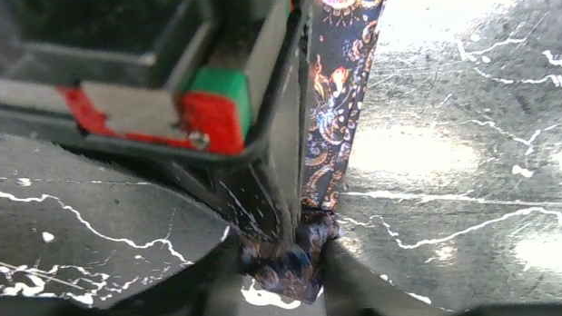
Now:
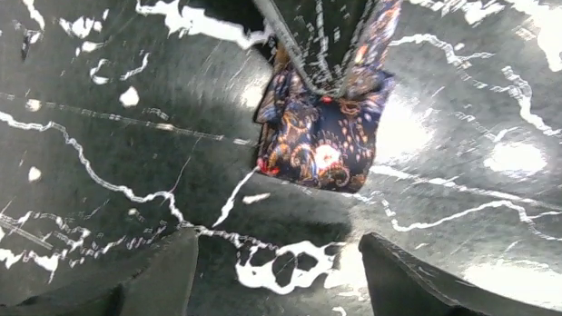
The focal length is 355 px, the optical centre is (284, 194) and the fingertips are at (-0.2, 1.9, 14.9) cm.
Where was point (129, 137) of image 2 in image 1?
[115, 198]
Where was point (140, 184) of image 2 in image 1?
[137, 235]
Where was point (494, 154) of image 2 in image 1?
[525, 160]
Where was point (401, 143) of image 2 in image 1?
[401, 163]
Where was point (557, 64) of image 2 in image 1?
out of view
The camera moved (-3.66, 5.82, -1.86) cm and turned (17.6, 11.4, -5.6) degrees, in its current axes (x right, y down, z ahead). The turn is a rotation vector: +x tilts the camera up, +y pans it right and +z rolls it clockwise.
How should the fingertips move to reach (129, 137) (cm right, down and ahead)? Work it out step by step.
In image 1: (115, 198)
Lens distortion: small
Corrected for the turn = (115, 198) rotated by (-17.6, -11.4, 5.6) degrees = (1, 295)
Shift in y = 295 - 137 = 158 px
Pixels from centre = 295 - 194 = 101 px
Depth = (focal length * move down - pixels from centre * move ahead) / shift = (355 * 5.82 - 101 * (-1.86)) / 158 = (2066.1 - (-187.86)) / 158 = 2253.96 / 158 = 14.3 cm
Right of the camera = (x - centre x) * depth / focal length = (129 - 284) * 14.3 / 355 = -6.2 cm
Down from the camera = (y - centre y) * depth / focal length = (137 - 194) * 14.3 / 355 = -2.3 cm
From the fingertips = (right, down, depth) - fingertips = (-6.2, -2.3, 14.3) - (-0.2, 1.9, 14.9) = (-6.0, -4.2, -0.6) cm
Between the fingers? no
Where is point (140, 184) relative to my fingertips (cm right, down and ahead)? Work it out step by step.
In image 1: (137, 235)
Lens distortion: small
Corrected for the turn = (137, 235) rotated by (-17.6, -11.4, 5.6) degrees = (17, 344)
Shift in y = 344 - 184 = 160 px
Pixels from centre = 344 - 194 = 150 px
Depth = (focal length * move down - pixels from centre * move ahead) / shift = (355 * 5.82 - 150 * (-1.86)) / 160 = (2066.1 - (-279)) / 160 = 2345.1 / 160 = 14.7 cm
Right of the camera = (x - centre x) * depth / focal length = (140 - 284) * 14.7 / 355 = -6.0 cm
Down from the camera = (y - centre y) * depth / focal length = (184 - 194) * 14.7 / 355 = -0.4 cm
From the fingertips = (right, down, depth) - fingertips = (-6.0, -0.4, 14.7) - (-0.2, 1.9, 14.9) = (-5.8, -2.3, -0.2) cm
Between the fingers? no
